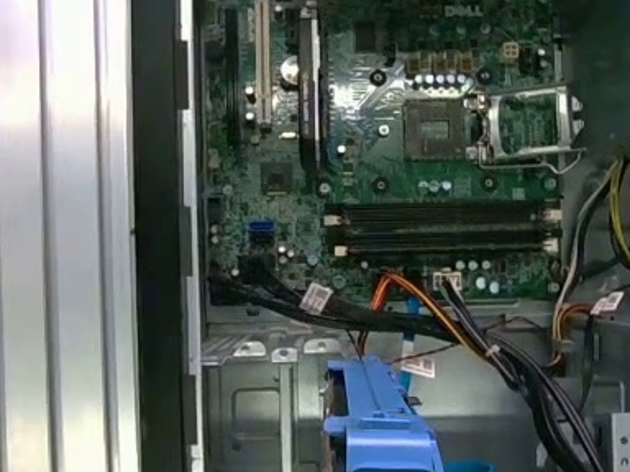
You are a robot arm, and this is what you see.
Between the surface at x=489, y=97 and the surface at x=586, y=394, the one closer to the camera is the surface at x=586, y=394.
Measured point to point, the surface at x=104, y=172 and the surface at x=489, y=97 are 27.7cm apart.
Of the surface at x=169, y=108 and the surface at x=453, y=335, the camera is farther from the surface at x=453, y=335.
